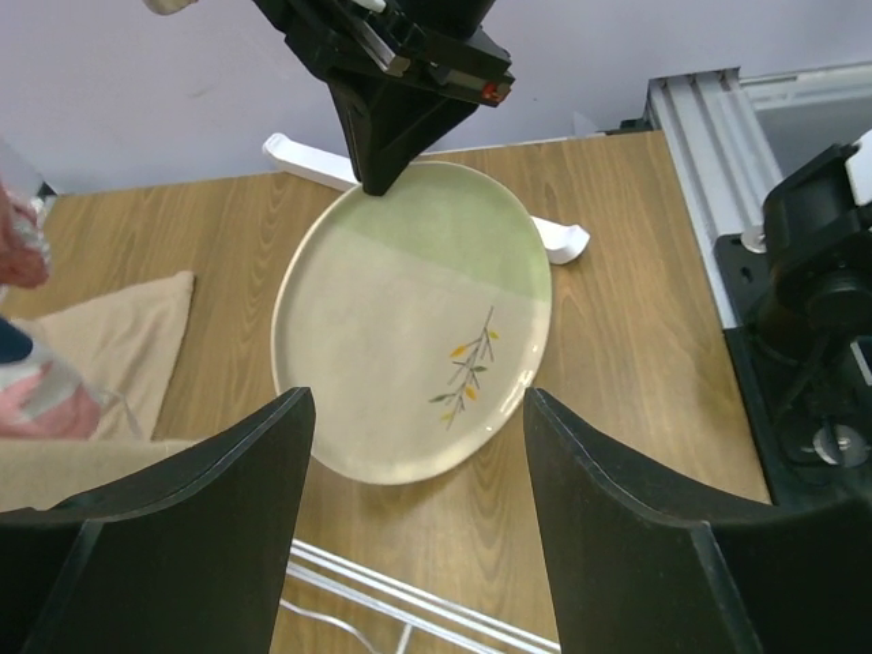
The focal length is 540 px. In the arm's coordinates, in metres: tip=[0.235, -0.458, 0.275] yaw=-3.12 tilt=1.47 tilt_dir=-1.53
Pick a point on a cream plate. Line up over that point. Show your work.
Cream plate: at (413, 314)
Where the gripper would land: (495, 569)
Offset right in the image ≈ -0.033 m
Offset up in the image ≈ 0.131 m
Image right, in the arm's axes = (cos(yaw), sin(yaw)) = (cos(-3.12), sin(-3.12)) = (-1.000, -0.022)
Image up, in the arm's axes = (-sin(yaw), cos(yaw)) = (0.022, -1.000)
Move = offset right × image right + offset up × image up = -0.033 × (-1.000, -0.022) + 0.131 × (0.022, -1.000) = (0.036, -0.130) m
New position = tip + move = (0.235, -0.458) + (0.036, -0.130) = (0.271, -0.588) m
Length of the move = √(0.036² + (-0.130)²) = 0.135 m
Already lined up (within 0.02 m)? 0.135 ≥ 0.02, so no
